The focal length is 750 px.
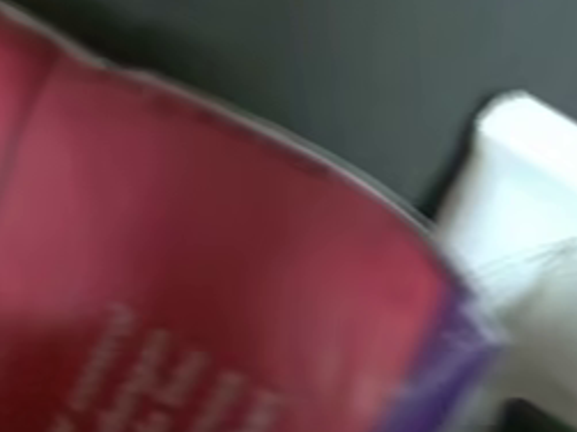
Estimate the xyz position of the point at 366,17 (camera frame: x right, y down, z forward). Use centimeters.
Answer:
(1.2, -3.3, 12.5)

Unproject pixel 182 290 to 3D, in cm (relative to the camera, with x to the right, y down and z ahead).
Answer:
(-1.1, 0.8, 7.8)

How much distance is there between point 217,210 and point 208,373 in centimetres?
1.7

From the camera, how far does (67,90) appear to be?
8.2 centimetres

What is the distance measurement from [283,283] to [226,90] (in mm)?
60

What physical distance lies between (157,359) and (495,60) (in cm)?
7.4

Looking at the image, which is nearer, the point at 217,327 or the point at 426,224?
the point at 217,327

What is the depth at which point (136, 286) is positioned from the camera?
0.256ft

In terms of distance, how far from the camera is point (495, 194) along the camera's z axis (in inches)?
4.68

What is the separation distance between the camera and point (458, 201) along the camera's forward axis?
0.12 meters

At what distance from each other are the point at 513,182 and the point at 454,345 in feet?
0.15

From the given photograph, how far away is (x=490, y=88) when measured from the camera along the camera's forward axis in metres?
0.12

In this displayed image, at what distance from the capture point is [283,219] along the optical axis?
3.22 inches

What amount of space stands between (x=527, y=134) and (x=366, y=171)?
0.03 metres

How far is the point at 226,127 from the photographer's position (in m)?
0.09

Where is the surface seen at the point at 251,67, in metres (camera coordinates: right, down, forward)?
(-0.007, -0.026, 0.129)

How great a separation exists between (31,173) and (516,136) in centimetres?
7.3

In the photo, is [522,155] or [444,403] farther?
[522,155]

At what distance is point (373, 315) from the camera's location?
0.08 m

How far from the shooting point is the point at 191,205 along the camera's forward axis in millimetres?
80

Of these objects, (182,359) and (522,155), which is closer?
(182,359)
